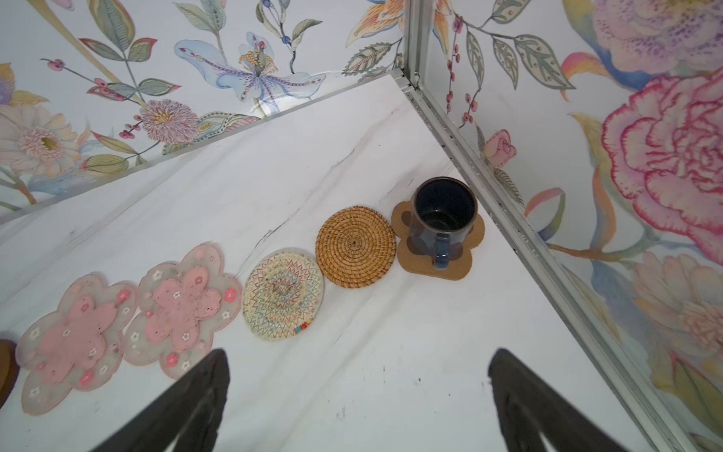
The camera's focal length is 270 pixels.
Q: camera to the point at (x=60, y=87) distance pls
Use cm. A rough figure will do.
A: 37 cm
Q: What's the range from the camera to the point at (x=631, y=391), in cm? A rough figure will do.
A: 30 cm
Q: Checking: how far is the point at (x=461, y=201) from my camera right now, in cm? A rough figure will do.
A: 29 cm
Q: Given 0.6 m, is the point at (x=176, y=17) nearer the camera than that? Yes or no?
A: yes
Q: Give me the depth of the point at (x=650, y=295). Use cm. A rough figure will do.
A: 27 cm
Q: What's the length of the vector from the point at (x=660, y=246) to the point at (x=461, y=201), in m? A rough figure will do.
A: 0.17 m
